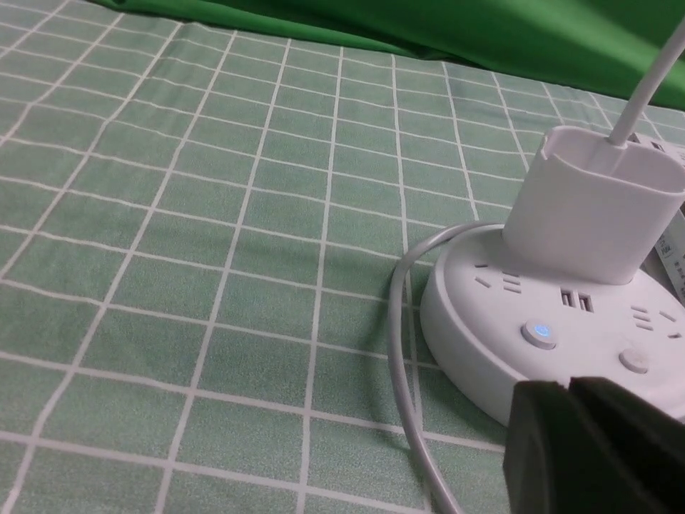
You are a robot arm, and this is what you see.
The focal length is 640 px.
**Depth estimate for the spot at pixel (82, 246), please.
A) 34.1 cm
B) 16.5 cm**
A) 34.1 cm

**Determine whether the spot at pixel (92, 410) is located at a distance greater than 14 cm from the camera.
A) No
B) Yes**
B) Yes

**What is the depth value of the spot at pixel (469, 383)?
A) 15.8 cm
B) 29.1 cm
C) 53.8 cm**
B) 29.1 cm

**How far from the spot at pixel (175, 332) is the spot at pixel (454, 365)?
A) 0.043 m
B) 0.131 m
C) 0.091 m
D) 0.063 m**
B) 0.131 m

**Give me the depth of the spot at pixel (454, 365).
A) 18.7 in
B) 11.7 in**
B) 11.7 in

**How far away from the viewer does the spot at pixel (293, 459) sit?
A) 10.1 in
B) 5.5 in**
A) 10.1 in

